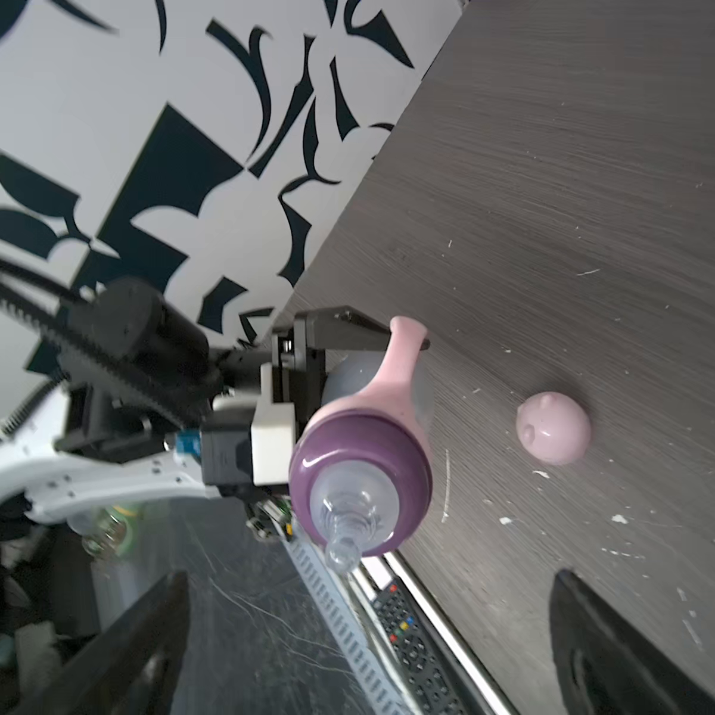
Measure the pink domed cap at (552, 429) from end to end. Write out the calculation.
True size ≈ 6.4 cm
Edge pixels: (529, 453), (578, 404)
Apparent size = √((578 − 529)² + (453 − 404)²) = 69 px
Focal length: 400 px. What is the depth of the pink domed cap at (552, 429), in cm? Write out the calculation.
Distance from the camera = focal length × true size ÷ apparent size = 400 × 6.4 ÷ 69 = 37.1 cm
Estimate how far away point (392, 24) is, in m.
0.682
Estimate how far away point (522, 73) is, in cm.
57.4
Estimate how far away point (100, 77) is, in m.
0.499
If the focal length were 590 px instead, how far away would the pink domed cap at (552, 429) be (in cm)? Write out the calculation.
Distance from the camera = focal length × true size ÷ apparent size = 590 × 6.4 ÷ 69 = 54.7 cm
